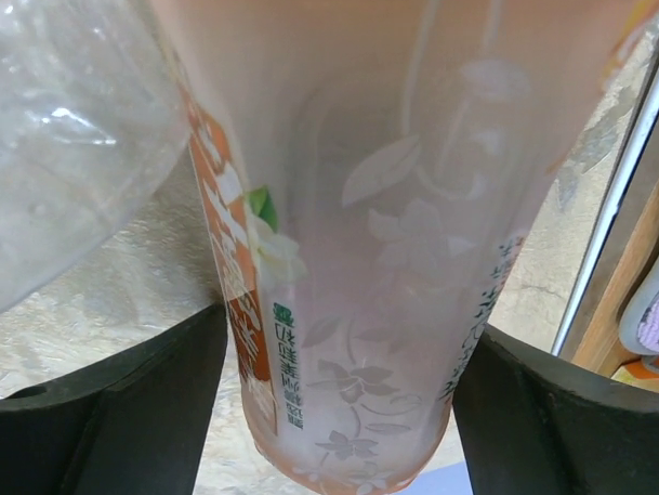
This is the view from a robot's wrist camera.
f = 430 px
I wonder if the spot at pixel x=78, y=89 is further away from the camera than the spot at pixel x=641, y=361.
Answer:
No
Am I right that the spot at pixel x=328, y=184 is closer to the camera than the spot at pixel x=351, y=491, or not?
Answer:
Yes
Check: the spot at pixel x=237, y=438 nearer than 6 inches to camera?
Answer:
No
